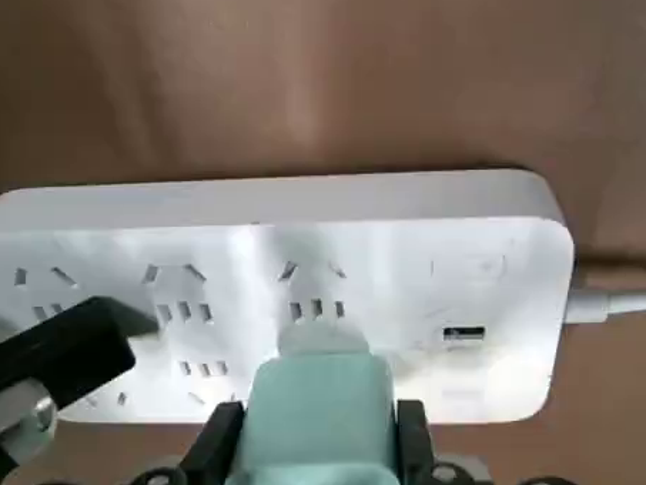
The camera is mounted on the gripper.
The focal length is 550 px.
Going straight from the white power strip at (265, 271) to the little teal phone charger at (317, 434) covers 4.8 cm.
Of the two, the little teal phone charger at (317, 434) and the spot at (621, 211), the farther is the spot at (621, 211).
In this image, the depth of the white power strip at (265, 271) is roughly 15.9 cm.
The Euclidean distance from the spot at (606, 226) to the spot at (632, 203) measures 1.1 cm.
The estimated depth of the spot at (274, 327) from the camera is 17.1 cm.
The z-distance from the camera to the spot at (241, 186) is 16.7 cm.
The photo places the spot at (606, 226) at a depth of 17.3 cm.
